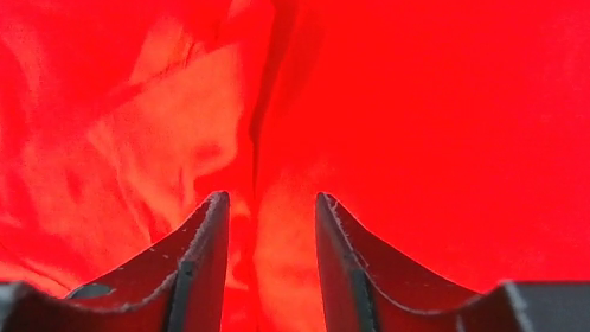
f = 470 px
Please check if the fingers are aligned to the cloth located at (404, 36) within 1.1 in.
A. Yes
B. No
B
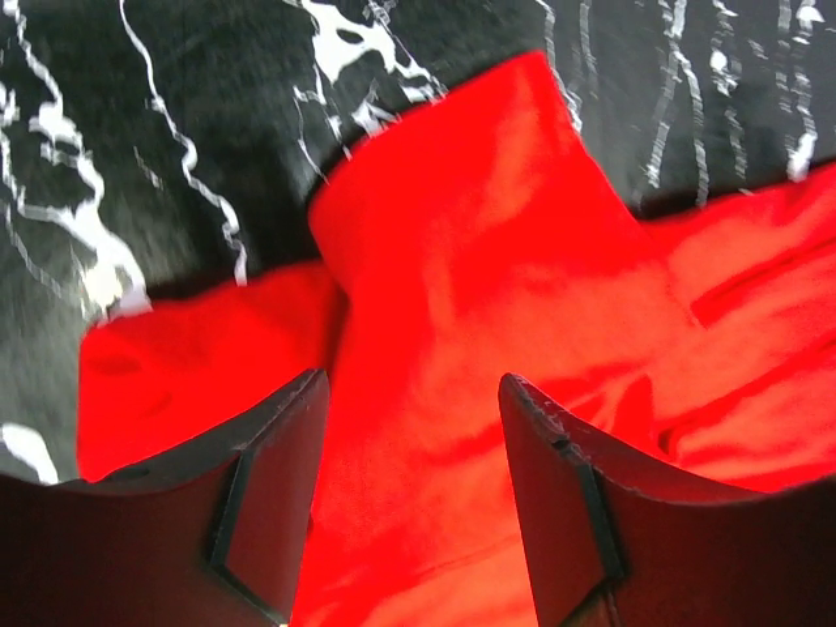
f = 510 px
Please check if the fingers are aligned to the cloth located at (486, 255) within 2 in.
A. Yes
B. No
A
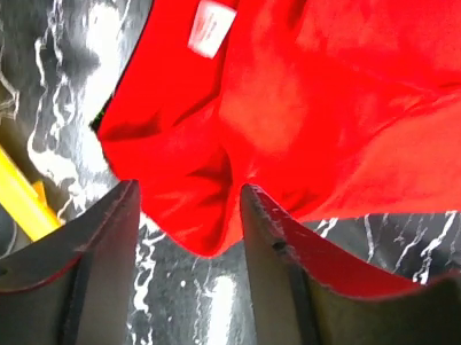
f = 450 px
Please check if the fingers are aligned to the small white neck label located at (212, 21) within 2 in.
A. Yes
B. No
A
